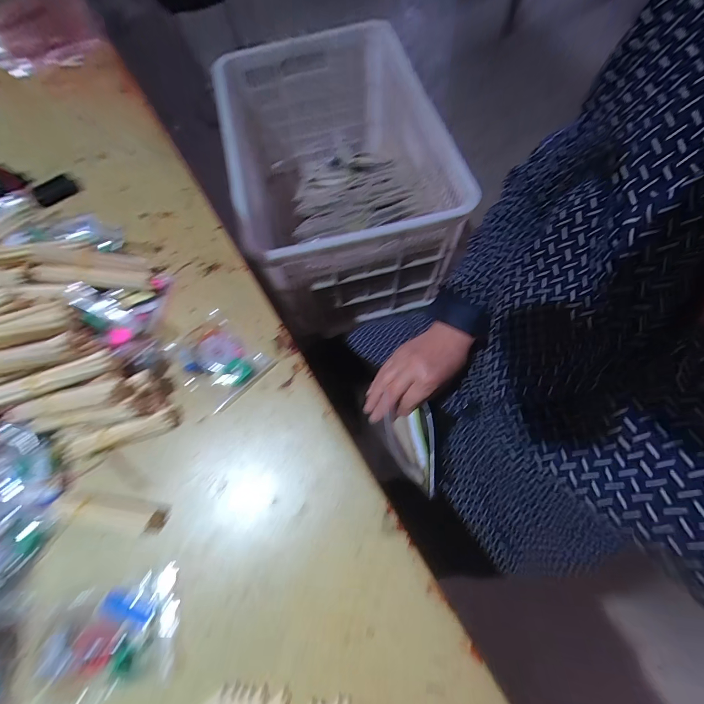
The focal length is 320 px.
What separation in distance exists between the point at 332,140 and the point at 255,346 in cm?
90.1

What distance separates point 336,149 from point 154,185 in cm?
66.7

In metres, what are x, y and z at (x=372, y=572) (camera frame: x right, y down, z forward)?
(0.019, 0.200, 0.285)

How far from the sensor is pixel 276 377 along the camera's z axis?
0.349m

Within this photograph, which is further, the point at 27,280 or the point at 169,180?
the point at 169,180

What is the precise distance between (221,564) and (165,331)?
0.840ft

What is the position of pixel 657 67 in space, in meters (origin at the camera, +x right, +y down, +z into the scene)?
(0.187, -0.174, 0.192)

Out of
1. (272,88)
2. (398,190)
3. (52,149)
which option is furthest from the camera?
(272,88)

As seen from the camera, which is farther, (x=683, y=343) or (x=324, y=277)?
(x=324, y=277)

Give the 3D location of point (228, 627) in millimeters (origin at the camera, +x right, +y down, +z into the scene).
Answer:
(-107, 240, 275)

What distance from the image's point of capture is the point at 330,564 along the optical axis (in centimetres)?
29.1

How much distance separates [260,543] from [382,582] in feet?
0.386

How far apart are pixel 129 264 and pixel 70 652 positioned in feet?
1.237

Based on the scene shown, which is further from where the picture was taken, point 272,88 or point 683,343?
point 272,88

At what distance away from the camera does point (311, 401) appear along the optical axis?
336 millimetres

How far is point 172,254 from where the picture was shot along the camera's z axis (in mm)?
423

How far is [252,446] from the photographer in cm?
32.7

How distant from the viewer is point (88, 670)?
0.858ft

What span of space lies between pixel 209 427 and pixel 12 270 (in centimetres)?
26.3

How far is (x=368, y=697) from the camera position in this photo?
0.825ft

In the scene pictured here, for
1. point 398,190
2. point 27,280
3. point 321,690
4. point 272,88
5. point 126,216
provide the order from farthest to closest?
point 272,88
point 398,190
point 126,216
point 27,280
point 321,690

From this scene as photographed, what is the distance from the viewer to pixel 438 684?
25.3 cm

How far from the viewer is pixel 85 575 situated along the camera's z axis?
289 mm
